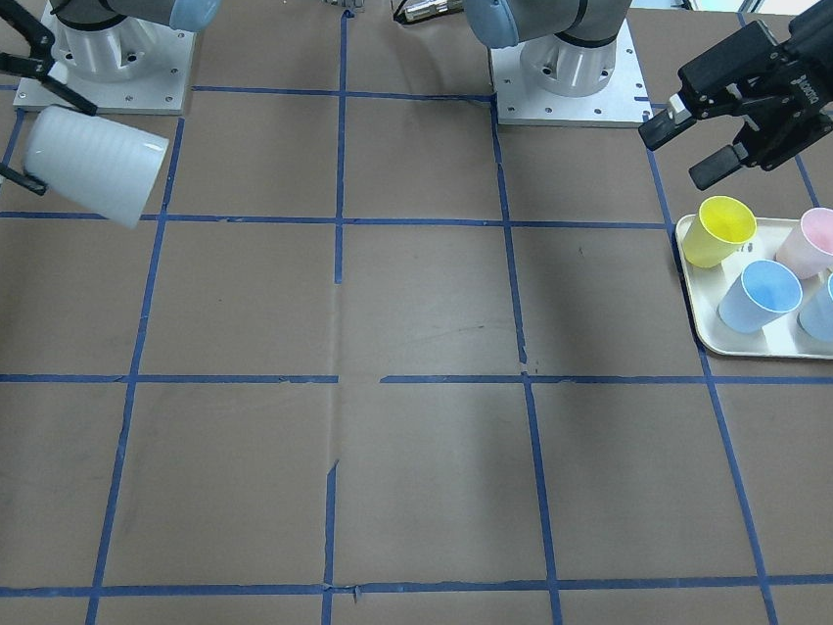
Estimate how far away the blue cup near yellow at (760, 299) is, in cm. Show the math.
Physical size ≈ 9.9 cm
Opposite edges: (734, 329), (785, 269)
Apparent size = sqrt((785 - 734)^2 + (329 - 269)^2) = 79 px
Focal length ≈ 680 px
Depth = focal length * physical size / apparent size = 680 * 9.9 / 79 = 85.2 cm
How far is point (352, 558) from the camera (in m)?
0.747
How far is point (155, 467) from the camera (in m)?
0.791
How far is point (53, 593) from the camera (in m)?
0.717
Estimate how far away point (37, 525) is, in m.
0.748
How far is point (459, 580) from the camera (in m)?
0.743
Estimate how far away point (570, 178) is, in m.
1.031
